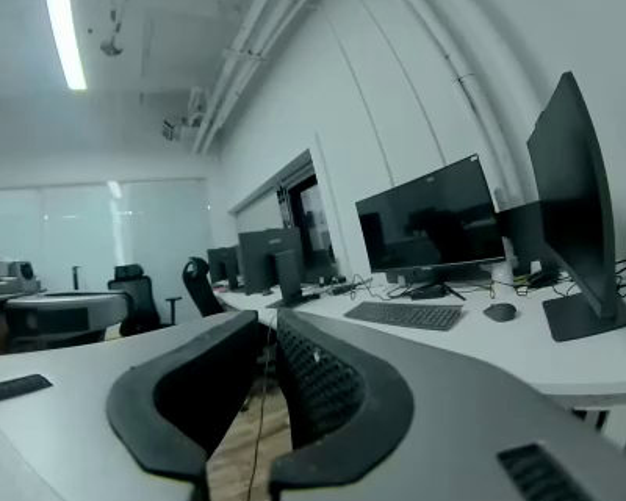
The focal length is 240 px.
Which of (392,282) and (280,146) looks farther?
(280,146)

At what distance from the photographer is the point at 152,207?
2850 mm

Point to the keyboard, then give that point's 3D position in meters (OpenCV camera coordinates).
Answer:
[406, 313], at (0.313, 0.216, 0.811)

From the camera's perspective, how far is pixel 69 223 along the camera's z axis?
2.152 m

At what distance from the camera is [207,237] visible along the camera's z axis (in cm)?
330.8

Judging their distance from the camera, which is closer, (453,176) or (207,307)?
(453,176)

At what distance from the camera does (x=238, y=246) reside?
46.05 inches

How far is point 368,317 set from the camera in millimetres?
889

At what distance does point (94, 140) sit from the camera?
7.461 feet

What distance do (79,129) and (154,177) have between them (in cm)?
147.4

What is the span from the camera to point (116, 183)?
8.296 feet

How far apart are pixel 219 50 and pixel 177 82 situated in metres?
0.857

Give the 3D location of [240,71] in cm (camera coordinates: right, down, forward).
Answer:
(-65.5, -174.1, 180.7)

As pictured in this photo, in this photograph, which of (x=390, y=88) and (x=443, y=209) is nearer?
(x=443, y=209)

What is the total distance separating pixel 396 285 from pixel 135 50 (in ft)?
11.807

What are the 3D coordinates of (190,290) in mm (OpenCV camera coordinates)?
(-858, 317, 1567)

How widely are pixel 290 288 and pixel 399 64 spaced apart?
1366 mm

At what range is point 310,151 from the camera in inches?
67.19
